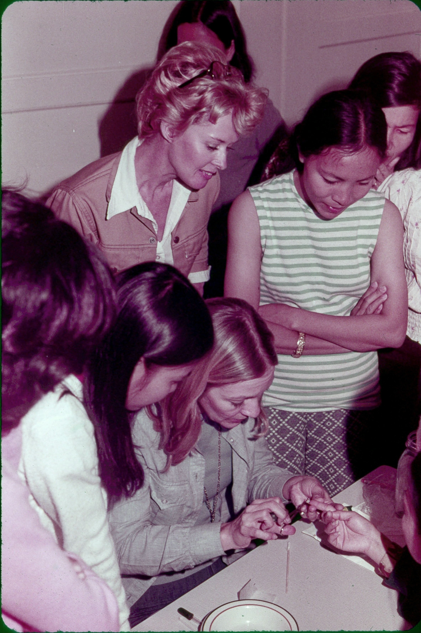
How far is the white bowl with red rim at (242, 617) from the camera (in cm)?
268.0
